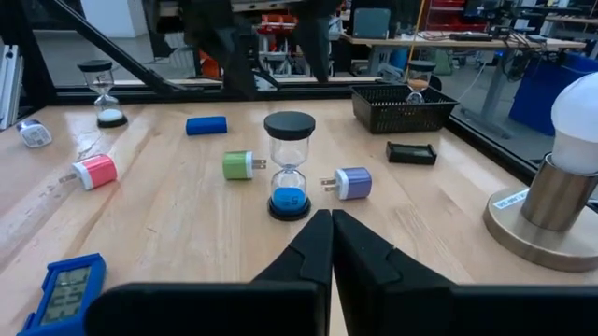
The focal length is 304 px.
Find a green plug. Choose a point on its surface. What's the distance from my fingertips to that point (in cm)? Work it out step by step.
Where the fingertips would meet: at (330, 221), depth ≈ 10.9 cm
Green plug: at (237, 165), depth ≈ 35.7 cm
Forward = object depth − fingertip depth = 35.7 − 10.9 = 24.8 cm
Right of the fingertips ≈ -8.4 cm
Down from the fingertips ≈ -2.4 cm
Total distance = √(forward² + right² + down²) = √(24.8² + (-8.4)² + (-2.4)²) = 26.3 cm
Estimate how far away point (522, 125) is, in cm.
285.6
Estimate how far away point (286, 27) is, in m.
2.074
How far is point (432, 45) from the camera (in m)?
2.132
